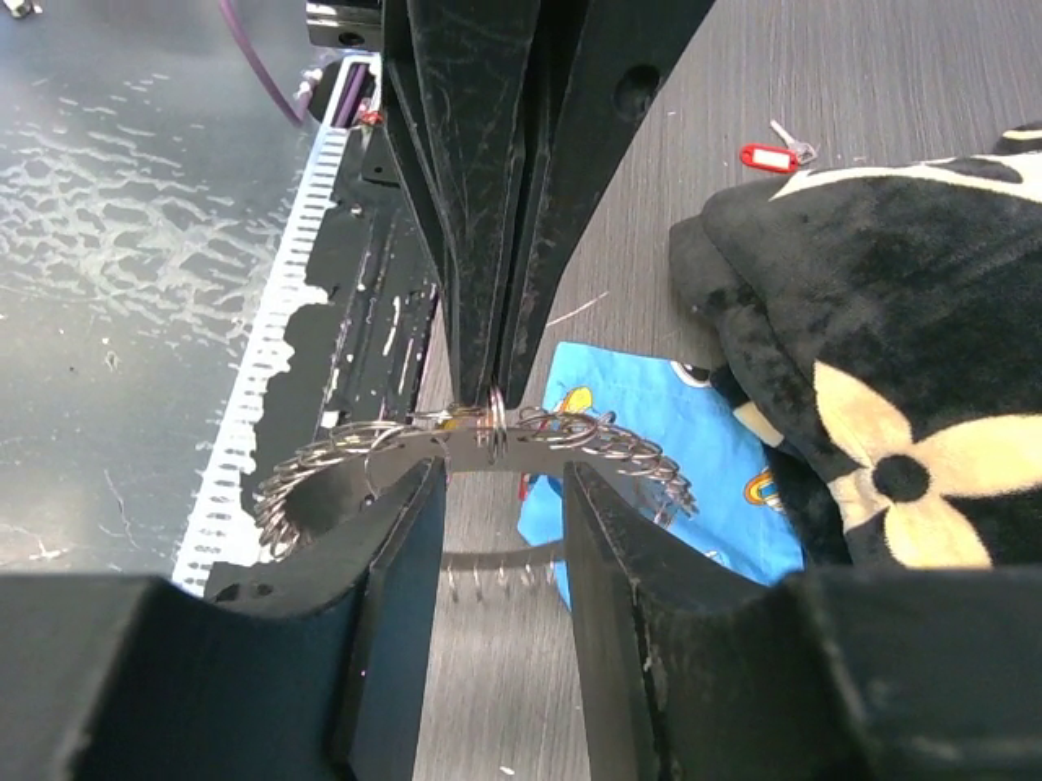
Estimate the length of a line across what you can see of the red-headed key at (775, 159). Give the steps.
Actual span ≈ 4.8 cm
Edges: (741, 153), (798, 163)
Apparent span = √((798 − 741)² + (163 − 153)²) = 58 px
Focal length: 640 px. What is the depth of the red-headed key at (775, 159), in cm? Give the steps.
Depth = focal length × actual span / apparent span = 640 × 4.8 / 58 = 53.0 cm
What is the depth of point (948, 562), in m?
0.297
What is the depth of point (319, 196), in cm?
51.8
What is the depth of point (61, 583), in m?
0.035
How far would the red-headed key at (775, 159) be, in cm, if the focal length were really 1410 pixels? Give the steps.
Depth = focal length × actual span / apparent span = 1410 × 4.8 / 58 = 116.7 cm
